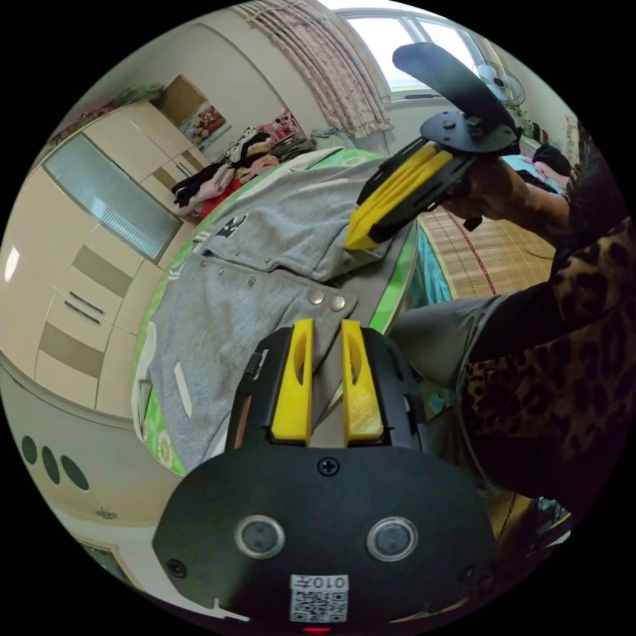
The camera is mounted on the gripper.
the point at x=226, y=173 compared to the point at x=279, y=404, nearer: The point at x=279, y=404.
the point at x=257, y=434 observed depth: 0.061 metres.
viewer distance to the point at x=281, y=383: 0.081 metres.
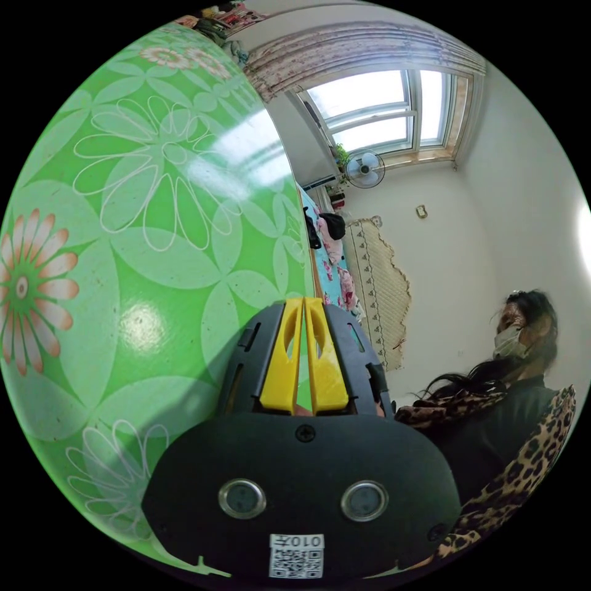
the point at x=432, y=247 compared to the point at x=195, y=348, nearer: The point at x=195, y=348.
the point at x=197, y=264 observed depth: 0.147 metres.
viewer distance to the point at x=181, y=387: 0.112 metres.
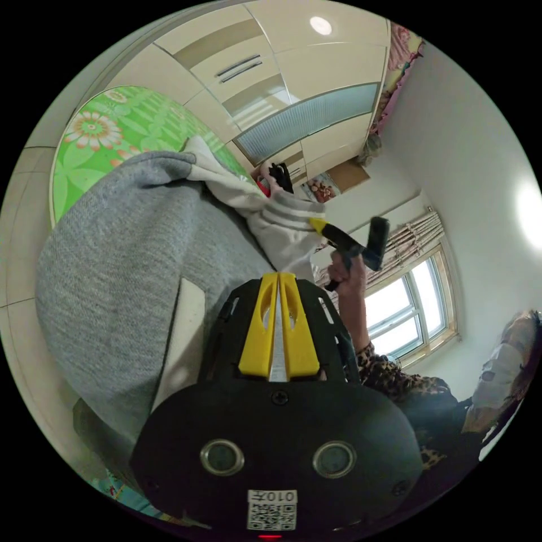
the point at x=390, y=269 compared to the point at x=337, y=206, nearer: The point at x=390, y=269.
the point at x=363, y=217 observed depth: 2.270 metres.
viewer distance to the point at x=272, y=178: 1.373 metres.
